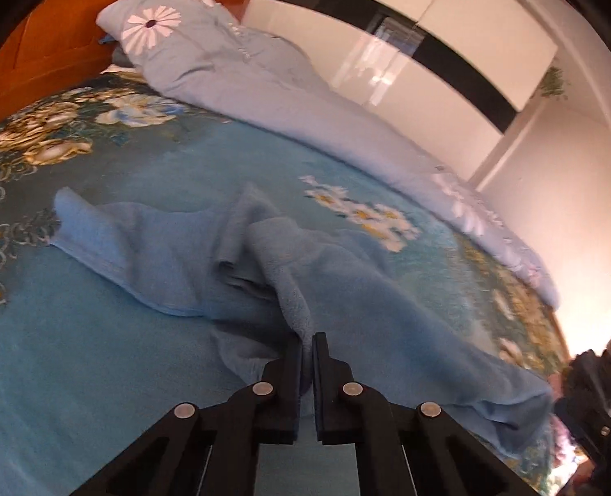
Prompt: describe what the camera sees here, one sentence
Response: A black two-fingered gripper is at a crumpled blue piece of fabric on a bed with a teal floral cover, with a rolled-up pale floral duvet and glossy white cabinets behind.

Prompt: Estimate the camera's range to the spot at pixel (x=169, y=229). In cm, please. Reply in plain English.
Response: That's 19.4 cm.

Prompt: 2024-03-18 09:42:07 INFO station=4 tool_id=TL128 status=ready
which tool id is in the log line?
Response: TL128

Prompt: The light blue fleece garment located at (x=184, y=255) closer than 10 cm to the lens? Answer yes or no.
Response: no

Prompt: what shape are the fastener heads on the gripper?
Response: round

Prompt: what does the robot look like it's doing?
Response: It seems to be picking up or handling a blue cloth item on a bed.

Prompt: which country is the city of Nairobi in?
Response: Kenya

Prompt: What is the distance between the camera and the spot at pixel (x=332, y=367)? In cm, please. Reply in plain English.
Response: Looks like 8.8 cm.

